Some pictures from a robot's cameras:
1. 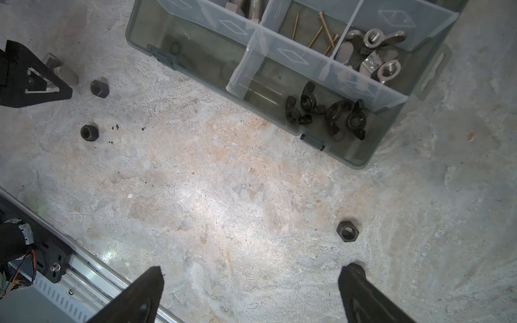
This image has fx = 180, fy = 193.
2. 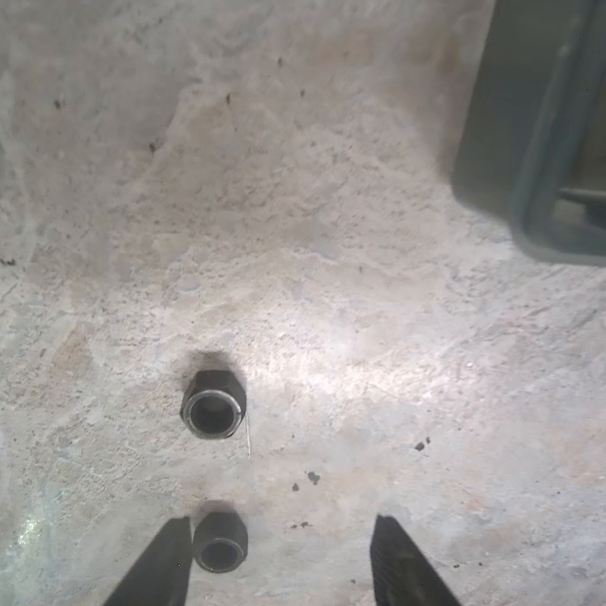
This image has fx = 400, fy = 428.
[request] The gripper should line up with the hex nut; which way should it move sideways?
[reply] left
